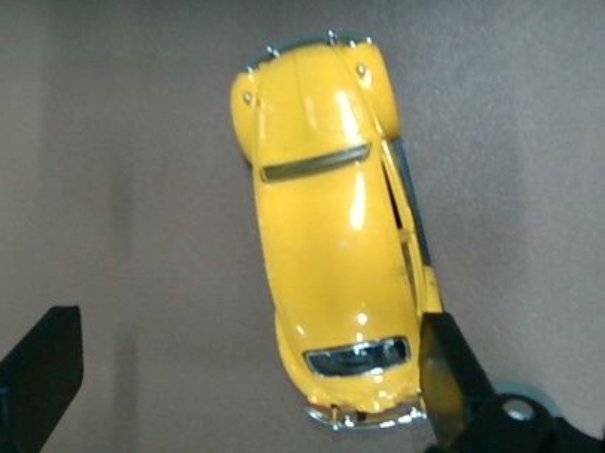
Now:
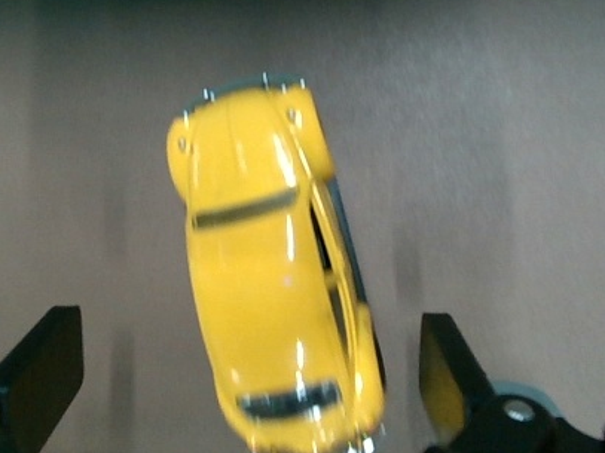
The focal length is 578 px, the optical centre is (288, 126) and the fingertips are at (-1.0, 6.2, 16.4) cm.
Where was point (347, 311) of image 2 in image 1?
[416, 269]
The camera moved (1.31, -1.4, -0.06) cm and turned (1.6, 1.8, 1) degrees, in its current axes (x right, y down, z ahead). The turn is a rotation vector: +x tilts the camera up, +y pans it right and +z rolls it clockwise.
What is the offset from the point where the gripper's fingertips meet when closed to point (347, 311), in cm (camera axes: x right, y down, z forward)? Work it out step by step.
In image 1: (416, 269)
Lens distortion: small
Corrected for the turn = (416, 269) rotated by (-1.6, -1.8, -1) degrees = (401, 283)
Disparity in x = 401 - 347 = 54 px
Pixels from centre = 401 - 288 = 113 px
Depth = (focal length · move right - pixels from centre · move ahead) / disparity = (578 · 1.31 - 113 · (-0.06)) / 54 = (757.18 - (-6.78)) / 54 = 763.96 / 54 = 14.1 cm
Right of the camera = (x - centre x) · depth / focal length = (347 - 288) · 14.1 / 578 = 1.4 cm
Down from the camera = (y - centre y) · depth / focal length = (311 - 126) · 14.1 / 578 = 4.5 cm
Offset = (right, down, depth) - fingertips = (1.4, 4.5, 14.1) - (-1.0, 6.2, 16.4) = (2.4, -1.7, -2.3) cm
Between the fingers? no
